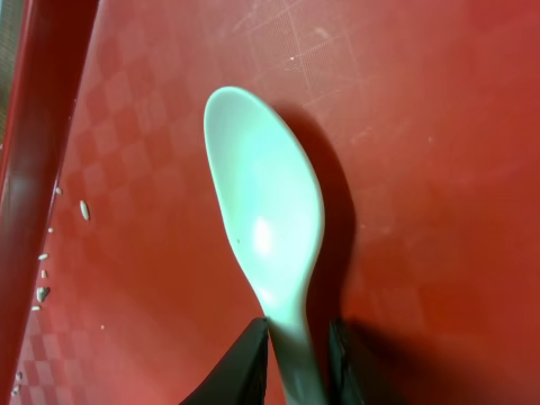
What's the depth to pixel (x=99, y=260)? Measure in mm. about 148 mm
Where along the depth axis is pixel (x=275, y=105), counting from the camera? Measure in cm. about 9.8 cm
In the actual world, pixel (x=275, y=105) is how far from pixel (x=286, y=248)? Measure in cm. about 3.8 cm
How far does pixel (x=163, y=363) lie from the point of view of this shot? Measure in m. about 0.135 m
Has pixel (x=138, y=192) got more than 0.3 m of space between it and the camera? no
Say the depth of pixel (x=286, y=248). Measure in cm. about 8.9 cm
